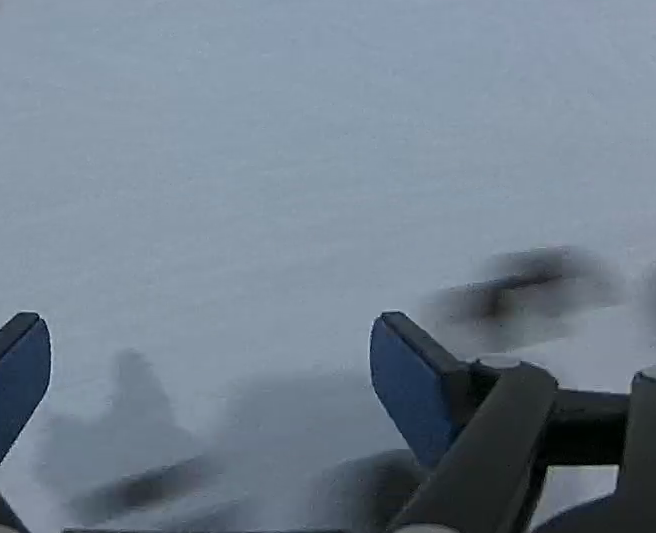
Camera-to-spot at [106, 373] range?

about 8.1 inches

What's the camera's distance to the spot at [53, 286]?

about 8.3 inches

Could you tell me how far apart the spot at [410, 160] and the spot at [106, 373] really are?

about 4.5 inches

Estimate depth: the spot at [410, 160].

about 9.4 inches

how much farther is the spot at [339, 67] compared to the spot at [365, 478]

about 1.4 inches

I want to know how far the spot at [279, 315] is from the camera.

about 8.6 inches

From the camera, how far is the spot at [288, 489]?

about 8.1 inches

